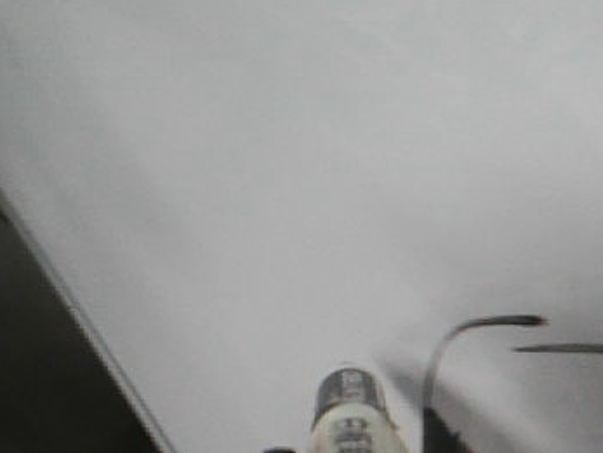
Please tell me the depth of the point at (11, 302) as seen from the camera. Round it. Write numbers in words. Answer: One hundred three centimetres.
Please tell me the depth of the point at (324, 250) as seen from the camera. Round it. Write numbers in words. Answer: Twenty-four centimetres.
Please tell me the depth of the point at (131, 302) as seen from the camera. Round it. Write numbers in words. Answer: Forty-three centimetres.
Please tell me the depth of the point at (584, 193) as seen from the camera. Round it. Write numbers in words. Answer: Fifteen centimetres.
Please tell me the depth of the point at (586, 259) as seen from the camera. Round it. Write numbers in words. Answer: Fifteen centimetres.
